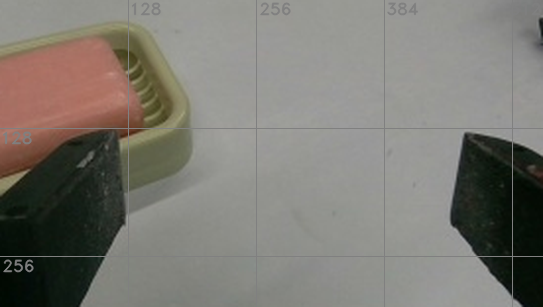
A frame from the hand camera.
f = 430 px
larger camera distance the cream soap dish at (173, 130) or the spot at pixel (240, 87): spot at pixel (240, 87)
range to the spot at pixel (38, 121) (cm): 17
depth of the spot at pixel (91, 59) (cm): 19
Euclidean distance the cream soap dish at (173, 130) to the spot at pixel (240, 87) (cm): 7
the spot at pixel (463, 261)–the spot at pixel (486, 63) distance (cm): 16
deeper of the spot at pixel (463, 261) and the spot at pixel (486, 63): spot at pixel (486, 63)
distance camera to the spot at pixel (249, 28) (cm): 29
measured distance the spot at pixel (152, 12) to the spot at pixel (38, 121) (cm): 14
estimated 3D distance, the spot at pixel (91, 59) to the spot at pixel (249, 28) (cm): 13
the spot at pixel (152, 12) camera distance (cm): 28
